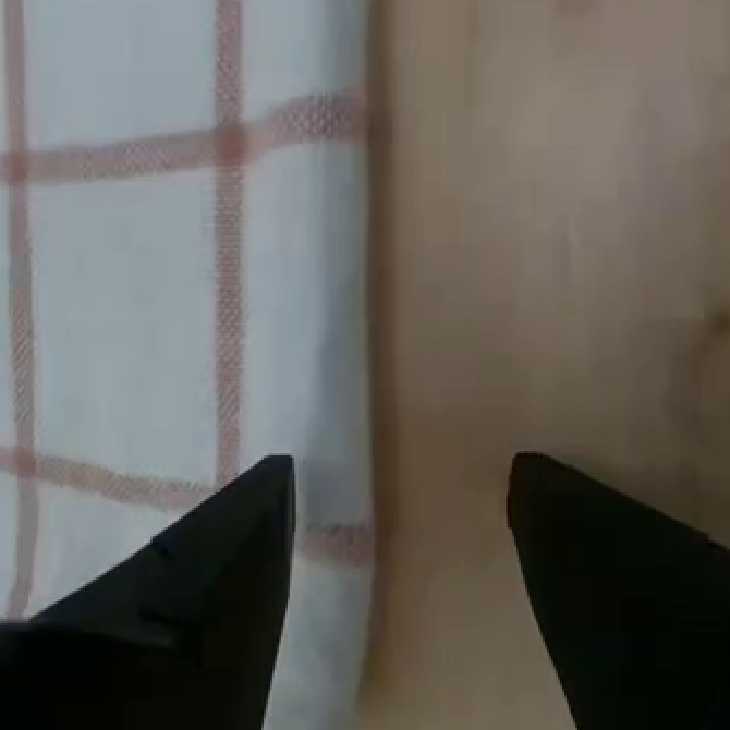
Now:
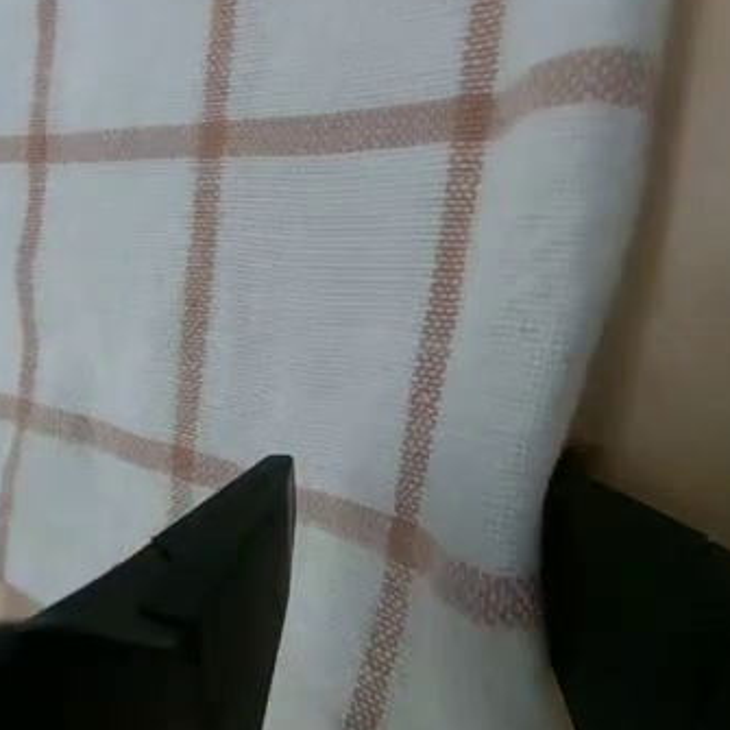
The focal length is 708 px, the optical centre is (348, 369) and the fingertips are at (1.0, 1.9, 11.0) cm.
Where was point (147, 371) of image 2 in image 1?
out of view
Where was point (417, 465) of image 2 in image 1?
[231, 442]
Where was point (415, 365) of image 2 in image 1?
[215, 360]
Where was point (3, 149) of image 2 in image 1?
out of view
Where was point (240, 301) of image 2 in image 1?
[59, 313]
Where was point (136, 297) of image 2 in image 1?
out of view
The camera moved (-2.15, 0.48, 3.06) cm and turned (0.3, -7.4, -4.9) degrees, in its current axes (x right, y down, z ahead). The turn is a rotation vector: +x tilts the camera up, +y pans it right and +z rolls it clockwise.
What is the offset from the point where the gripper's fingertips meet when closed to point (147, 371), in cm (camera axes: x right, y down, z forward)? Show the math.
In image 1: out of view, so can't triangulate
Depth by eye: about 14.7 cm
Right of the camera = (x - centre x) * depth / focal length = (147 - 348) * 14.7 / 708 = -4.2 cm
Down from the camera = (y - centre y) * depth / focal length = (371 - 369) * 14.7 / 708 = 0.0 cm
From the fingertips = (right, down, depth) - fingertips = (-4.2, 0.0, 14.7) - (1.0, 1.9, 11.0) = (-5.2, -1.9, 3.7) cm
Would closing now pinch that exact spot? no
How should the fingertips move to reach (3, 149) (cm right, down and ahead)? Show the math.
In image 1: out of view, so can't triangulate
Depth by eye: about 17.1 cm
Right of the camera = (x - centre x) * depth / focal length = (3 - 348) * 17.1 / 708 = -8.3 cm
Down from the camera = (y - centre y) * depth / focal length = (149 - 369) * 17.1 / 708 = -5.3 cm
From the fingertips = (right, down, depth) - fingertips = (-8.3, -5.3, 17.1) - (1.0, 1.9, 11.0) = (-9.3, -7.2, 6.1) cm
Would closing now pinch that exact spot? no
